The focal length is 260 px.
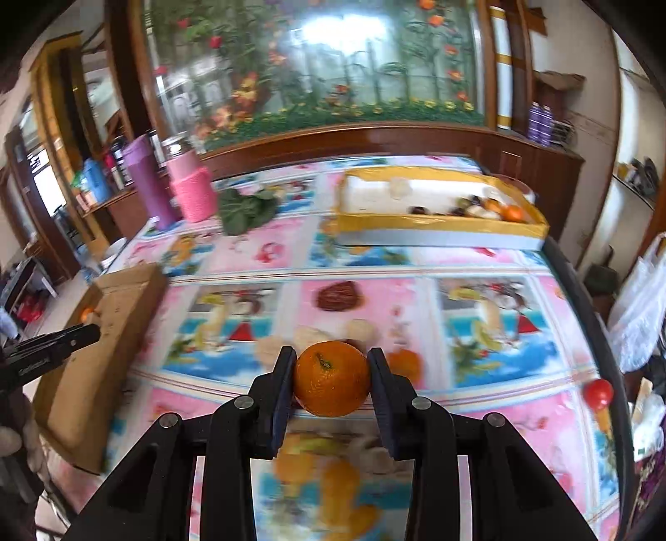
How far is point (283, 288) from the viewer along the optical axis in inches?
11.26

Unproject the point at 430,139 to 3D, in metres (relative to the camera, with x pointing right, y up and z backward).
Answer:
(0.491, 0.717, -1.024)

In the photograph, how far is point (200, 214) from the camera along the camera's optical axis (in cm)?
45.1

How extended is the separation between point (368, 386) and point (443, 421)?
0.147 feet

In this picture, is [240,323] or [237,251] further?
[237,251]

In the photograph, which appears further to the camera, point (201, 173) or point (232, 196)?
point (201, 173)

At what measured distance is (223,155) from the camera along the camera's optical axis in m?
1.148

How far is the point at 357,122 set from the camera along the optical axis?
1057 millimetres

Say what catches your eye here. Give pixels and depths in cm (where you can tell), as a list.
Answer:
- dark date (338,296): 24.3 cm
- red tomato (598,393)
- yellow box (437,227): 27.5 cm

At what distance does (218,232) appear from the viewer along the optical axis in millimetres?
415

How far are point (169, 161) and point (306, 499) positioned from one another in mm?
535

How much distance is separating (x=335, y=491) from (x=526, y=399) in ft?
0.553

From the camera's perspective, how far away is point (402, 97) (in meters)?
0.975

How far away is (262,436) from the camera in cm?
6.6

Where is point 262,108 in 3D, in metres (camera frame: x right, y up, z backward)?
(-0.348, 0.928, -1.059)

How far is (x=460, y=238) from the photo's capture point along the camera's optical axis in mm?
283

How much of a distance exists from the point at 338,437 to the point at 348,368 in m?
0.098
